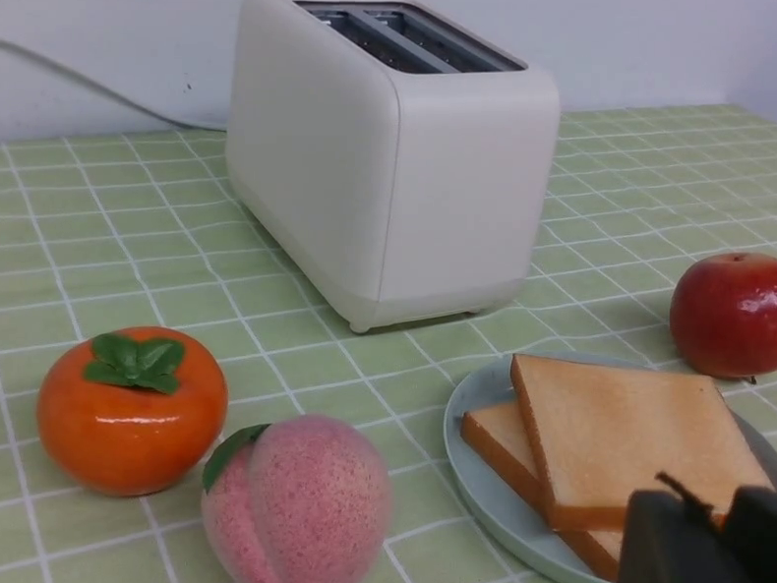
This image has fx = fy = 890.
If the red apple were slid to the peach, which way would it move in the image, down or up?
Down
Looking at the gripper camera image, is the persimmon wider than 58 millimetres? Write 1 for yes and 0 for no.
1
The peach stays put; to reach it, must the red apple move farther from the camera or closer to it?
Closer
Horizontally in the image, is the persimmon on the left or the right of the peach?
Left
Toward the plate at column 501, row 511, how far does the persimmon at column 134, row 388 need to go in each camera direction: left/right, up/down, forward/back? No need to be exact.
Right 164 millimetres, then down 61 millimetres, then forward 39 millimetres
